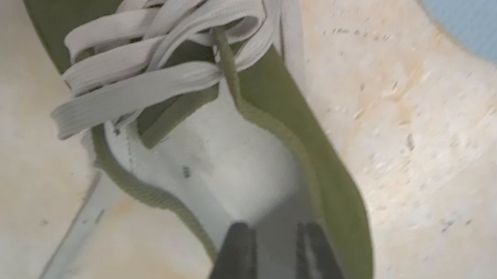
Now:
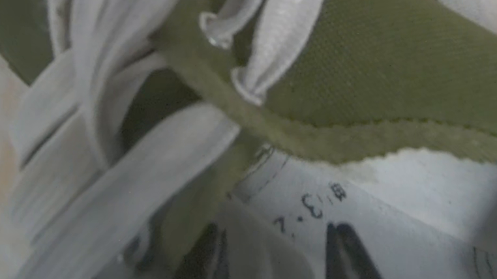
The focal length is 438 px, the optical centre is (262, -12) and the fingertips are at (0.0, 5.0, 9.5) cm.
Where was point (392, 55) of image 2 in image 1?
[278, 88]
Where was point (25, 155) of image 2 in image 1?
[90, 46]
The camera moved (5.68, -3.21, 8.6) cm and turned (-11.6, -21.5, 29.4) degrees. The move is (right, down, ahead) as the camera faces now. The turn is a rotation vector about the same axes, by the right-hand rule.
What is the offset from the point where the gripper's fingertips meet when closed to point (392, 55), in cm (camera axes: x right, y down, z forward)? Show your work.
Same point in image 1: (278, 88)
Lens distortion: small, but non-square pixels can throw off triangulation
Depth by eye: about 8.0 cm
Right of the camera = (x - centre x) * depth / focal length = (392 - 262) * 8.0 / 438 = 2.4 cm
Down from the camera = (y - centre y) * depth / focal length = (55 - (-12)) * 8.0 / 438 = 1.2 cm
From the fingertips = (right, down, depth) - fingertips = (2.4, 1.2, 8.0) - (0.0, 5.0, 9.5) = (2.4, -3.8, -1.5) cm
Between the fingers? no
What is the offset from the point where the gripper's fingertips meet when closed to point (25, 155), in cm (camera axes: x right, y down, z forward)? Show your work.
Same point in image 1: (90, 46)
Lens distortion: small
Corrected for the turn = (90, 46) rotated by (11.6, 21.5, -29.4) degrees = (282, -10)
Shift in x = 282 - 25 = 257 px
Pixels from centre = 282 - 262 = 20 px
Depth = (focal length * move right - pixels from centre * move ahead) / shift = (438 * 5.68 - 20 * 8.6) / 257 = (2487.84 - 172) / 257 = 2315.84 / 257 = 9.0 cm
Right of the camera: about -4.9 cm
Down from the camera: about 3.2 cm
From the fingertips = (right, down, depth) - fingertips = (-4.9, 3.2, 9.0) - (0.0, 5.0, 9.5) = (-4.9, -1.8, -0.5) cm
Between the fingers? no
